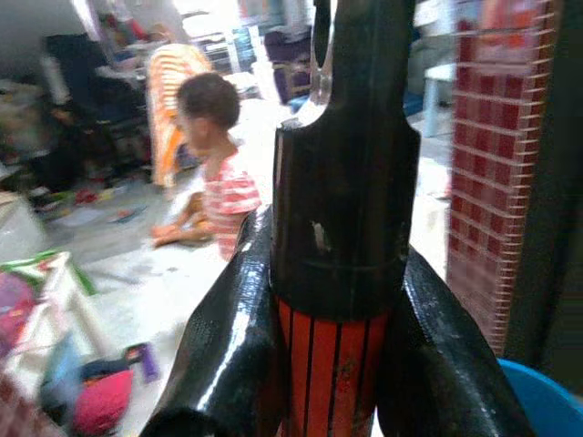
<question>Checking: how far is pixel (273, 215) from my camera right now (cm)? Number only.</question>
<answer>6</answer>
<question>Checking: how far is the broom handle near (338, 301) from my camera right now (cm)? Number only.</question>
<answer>6</answer>
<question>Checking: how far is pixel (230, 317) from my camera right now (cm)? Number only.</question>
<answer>6</answer>
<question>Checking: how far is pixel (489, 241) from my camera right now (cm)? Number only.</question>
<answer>73</answer>
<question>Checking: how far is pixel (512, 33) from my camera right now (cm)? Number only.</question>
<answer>55</answer>
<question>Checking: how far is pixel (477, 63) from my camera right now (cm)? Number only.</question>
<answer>63</answer>
